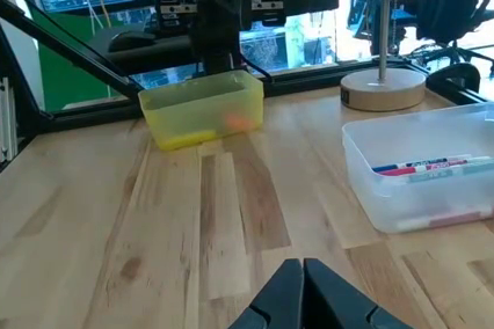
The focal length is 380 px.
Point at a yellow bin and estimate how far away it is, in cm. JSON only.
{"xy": [204, 109], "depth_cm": 55.3}
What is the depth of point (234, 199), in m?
0.434
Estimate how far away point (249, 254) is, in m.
0.351
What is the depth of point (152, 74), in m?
1.029
